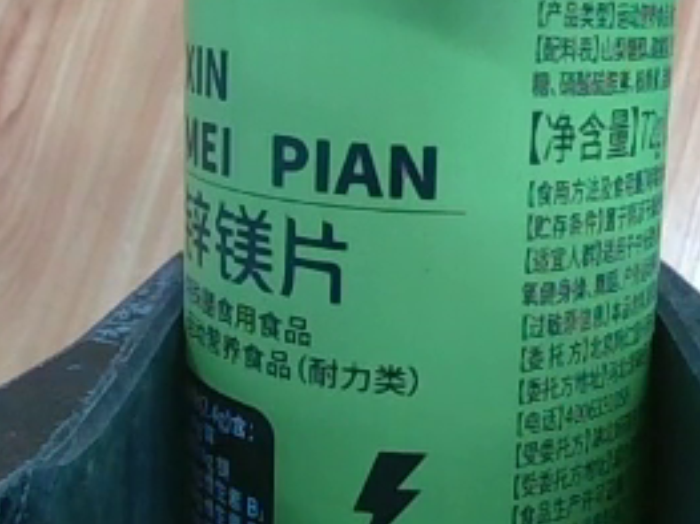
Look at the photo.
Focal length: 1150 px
the point at (267, 62) observed depth: 98 millimeters
nearest pick (the point at (387, 371), the point at (150, 155)): the point at (387, 371)
measured distance the point at (158, 22) to the point at (102, 179): 65 millimeters
the point at (158, 22) or the point at (288, 230) in front: the point at (288, 230)
